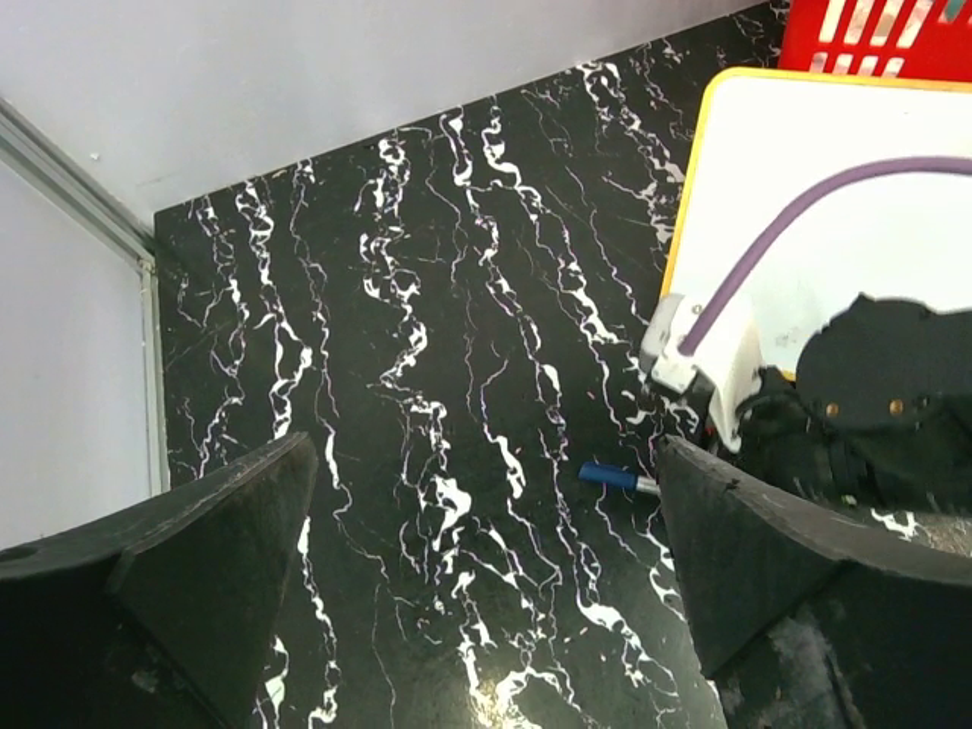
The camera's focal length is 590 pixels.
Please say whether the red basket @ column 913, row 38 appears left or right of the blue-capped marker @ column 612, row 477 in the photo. Right.
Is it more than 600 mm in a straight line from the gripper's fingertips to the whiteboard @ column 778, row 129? No.
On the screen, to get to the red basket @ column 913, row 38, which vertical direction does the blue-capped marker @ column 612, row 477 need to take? Up.
